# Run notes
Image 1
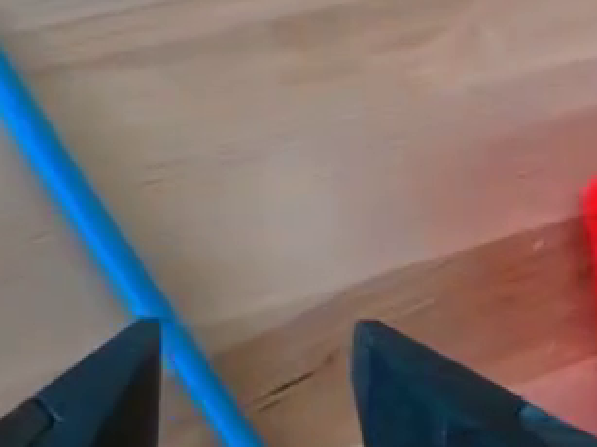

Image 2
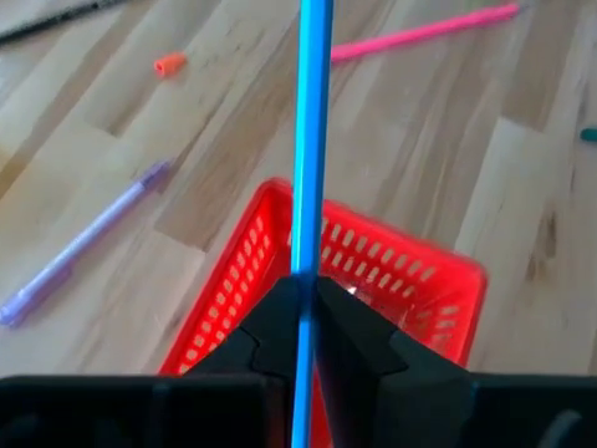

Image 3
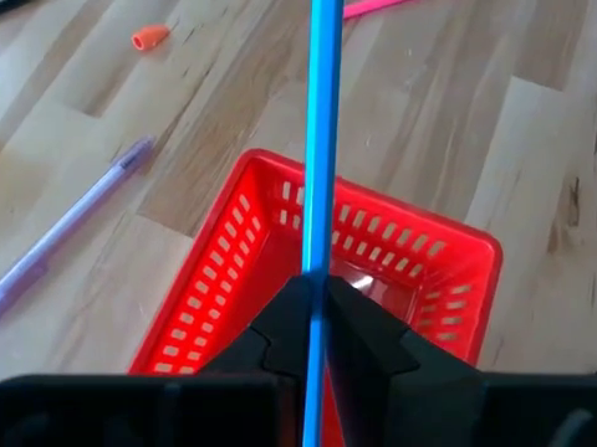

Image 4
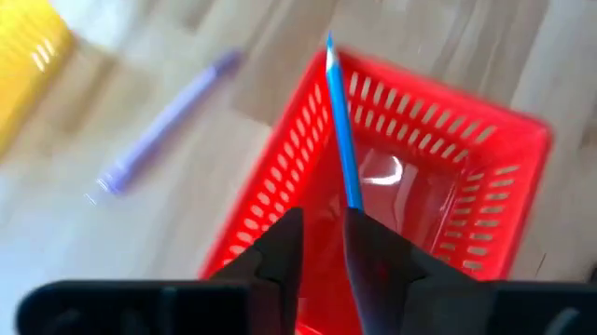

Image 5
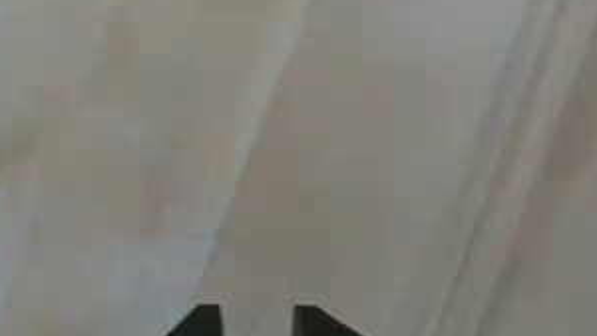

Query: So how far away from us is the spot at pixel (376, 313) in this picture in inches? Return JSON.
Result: {"value_in": 6.1}
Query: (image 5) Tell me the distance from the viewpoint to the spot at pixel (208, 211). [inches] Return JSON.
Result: {"value_in": 6.0}
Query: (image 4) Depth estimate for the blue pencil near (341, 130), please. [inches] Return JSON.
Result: {"value_in": 5.8}
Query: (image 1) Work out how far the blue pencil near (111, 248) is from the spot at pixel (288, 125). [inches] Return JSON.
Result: {"value_in": 2.1}
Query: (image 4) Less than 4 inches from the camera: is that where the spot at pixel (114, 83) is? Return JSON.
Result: {"value": false}
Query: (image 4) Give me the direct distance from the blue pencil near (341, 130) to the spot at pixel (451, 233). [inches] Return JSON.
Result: {"value_in": 3.4}
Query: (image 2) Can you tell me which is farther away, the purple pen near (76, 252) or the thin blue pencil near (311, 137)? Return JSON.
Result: {"value": "purple pen"}
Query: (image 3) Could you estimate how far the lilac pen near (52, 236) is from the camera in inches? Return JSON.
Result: {"value_in": 8.5}
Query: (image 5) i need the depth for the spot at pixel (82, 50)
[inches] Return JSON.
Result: {"value_in": 6.0}
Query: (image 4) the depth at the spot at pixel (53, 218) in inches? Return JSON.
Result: {"value_in": 8.1}
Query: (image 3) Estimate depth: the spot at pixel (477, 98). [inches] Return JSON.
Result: {"value_in": 9.8}
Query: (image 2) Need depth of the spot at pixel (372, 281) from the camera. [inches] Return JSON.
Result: {"value_in": 8.9}
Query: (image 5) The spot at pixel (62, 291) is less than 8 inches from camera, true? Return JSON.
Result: {"value": true}
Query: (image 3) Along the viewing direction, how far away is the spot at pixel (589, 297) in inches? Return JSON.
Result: {"value_in": 8.2}
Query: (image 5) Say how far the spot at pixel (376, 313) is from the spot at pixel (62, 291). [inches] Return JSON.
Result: {"value_in": 3.0}
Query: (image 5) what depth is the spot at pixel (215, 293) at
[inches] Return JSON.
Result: {"value_in": 6.0}
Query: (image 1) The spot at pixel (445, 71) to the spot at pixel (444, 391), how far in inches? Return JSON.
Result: {"value_in": 4.6}
